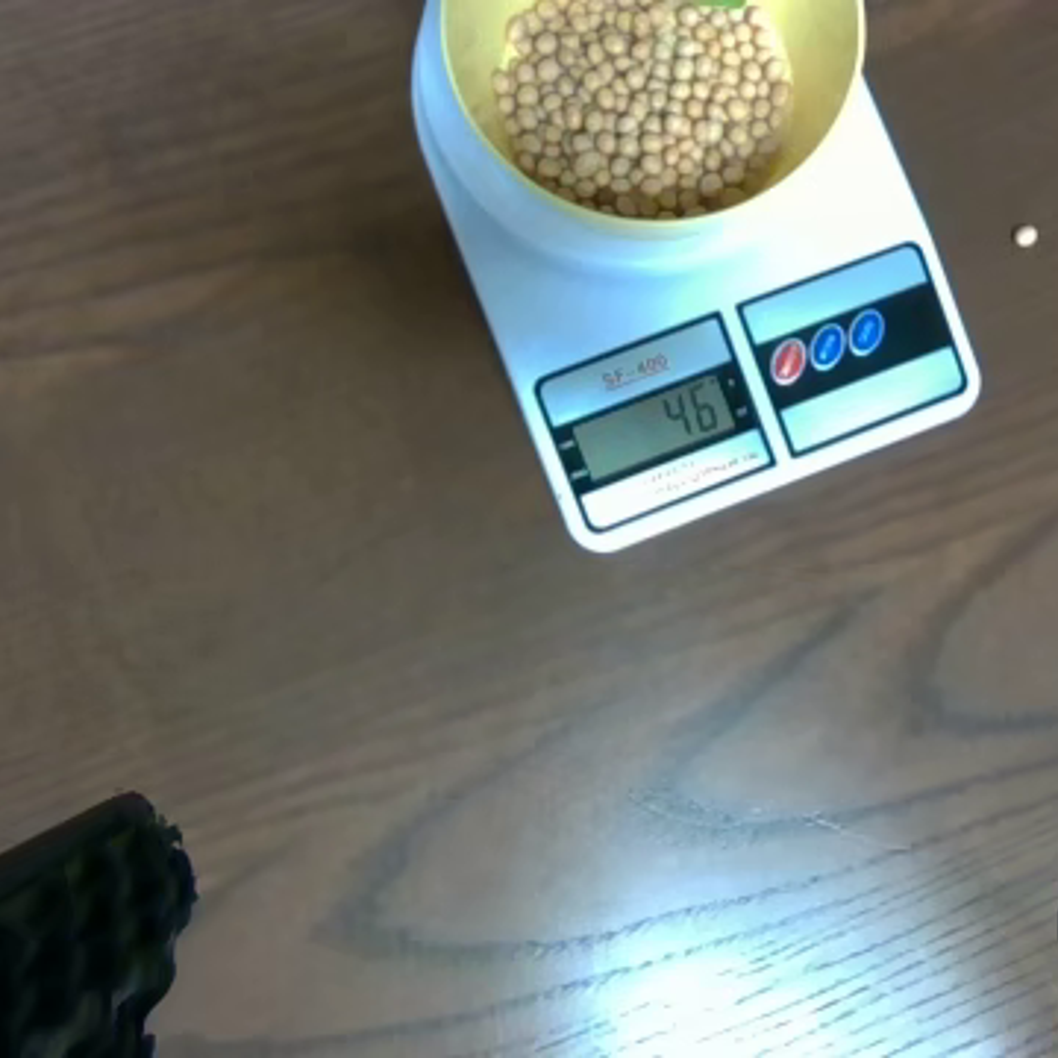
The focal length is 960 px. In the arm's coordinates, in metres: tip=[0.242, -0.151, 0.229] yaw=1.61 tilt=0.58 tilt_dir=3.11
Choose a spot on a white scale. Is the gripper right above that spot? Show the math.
White scale: pixel (700, 398)
Going straight down, the gripper lands at: (599, 709)
Gap right in the picture ~ 0.032 m
Gap up in the picture ~ 0.104 m
Picture right, in the arm's axes = (cos(yaw), sin(yaw)) = (cos(1.61), sin(1.61)) = (-0.039, 0.999)
Picture up, in the arm's axes = (-sin(yaw), cos(yaw)) = (-0.999, -0.039)
Move = gap right * picture right + gap up * picture up = 0.032 * (-0.039, 0.999) + 0.104 * (-0.999, -0.039) = (-0.105, 0.028) m
Target = tip + move = (0.242, -0.151) + (-0.105, 0.028) = (0.137, -0.123) m
Length of the move = sqrt((-0.105)**2 + 0.028**2) = 0.109 m
Lined up (within 0.02 m)? 0.109 >= 0.02, so no
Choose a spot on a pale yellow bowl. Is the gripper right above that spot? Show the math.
Pale yellow bowl: pixel (645, 107)
Going straight down, the gripper lands at: (599, 709)
Gap right in the picture ~ 0.010 m
Gap up in the picture ~ 0.188 m
Picture right, in the arm's axes = (cos(yaw), sin(yaw)) = (cos(1.61), sin(1.61)) = (-0.039, 0.999)
Picture up, in the arm's axes = (-sin(yaw), cos(yaw)) = (-0.999, -0.039)
Move = gap right * picture right + gap up * picture up = 0.010 * (-0.039, 0.999) + 0.188 * (-0.999, -0.039) = (-0.188, 0.003) m
Target = tip + move = (0.242, -0.151) + (-0.188, 0.003) = (0.054, -0.148) m
Length of the move = sqrt((-0.188)**2 + 0.003**2) = 0.188 m
Lined up (within 0.02 m)? 0.188 >= 0.02, so no
